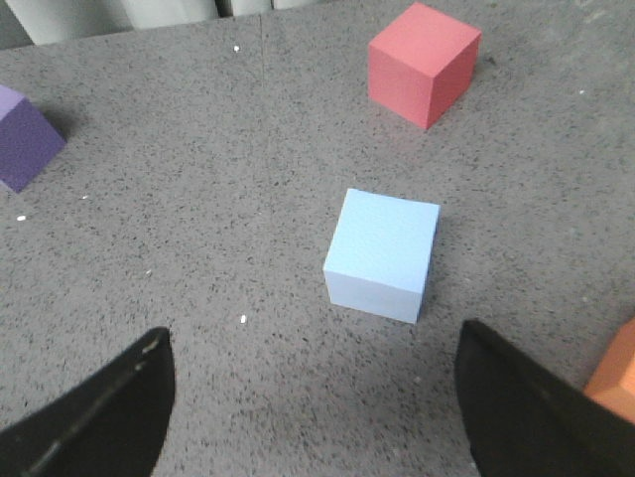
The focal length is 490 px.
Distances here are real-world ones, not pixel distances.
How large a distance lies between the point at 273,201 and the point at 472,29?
0.662 feet

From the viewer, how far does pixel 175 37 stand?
19.39 inches

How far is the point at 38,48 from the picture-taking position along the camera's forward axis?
504mm

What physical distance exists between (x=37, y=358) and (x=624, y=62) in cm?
52.1

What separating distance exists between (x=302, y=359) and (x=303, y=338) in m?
0.014

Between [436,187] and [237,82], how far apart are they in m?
0.209

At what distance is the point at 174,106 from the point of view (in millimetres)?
448

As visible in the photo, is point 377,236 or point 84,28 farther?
point 84,28

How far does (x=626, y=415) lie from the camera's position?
0.842 ft

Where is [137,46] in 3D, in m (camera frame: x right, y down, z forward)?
(-0.176, -0.180, 0.491)

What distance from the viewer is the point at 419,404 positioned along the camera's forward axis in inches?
12.11

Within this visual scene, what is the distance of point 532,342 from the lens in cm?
31.9

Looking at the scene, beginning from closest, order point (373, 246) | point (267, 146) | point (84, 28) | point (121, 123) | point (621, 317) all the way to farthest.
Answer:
1. point (373, 246)
2. point (621, 317)
3. point (267, 146)
4. point (121, 123)
5. point (84, 28)

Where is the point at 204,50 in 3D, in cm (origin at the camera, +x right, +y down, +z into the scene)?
(-10.7, -17.2, 47.9)

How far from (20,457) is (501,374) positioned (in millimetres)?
79

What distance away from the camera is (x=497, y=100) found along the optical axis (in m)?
0.415

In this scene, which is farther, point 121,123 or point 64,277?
point 121,123

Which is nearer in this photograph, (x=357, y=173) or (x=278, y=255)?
(x=278, y=255)

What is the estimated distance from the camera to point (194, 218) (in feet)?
1.274

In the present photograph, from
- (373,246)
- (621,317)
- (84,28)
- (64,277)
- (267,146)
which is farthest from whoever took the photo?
(84,28)

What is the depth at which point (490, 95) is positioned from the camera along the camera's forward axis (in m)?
0.418

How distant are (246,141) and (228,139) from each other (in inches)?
0.63

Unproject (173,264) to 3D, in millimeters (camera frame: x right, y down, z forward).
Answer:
(-107, 29, 370)
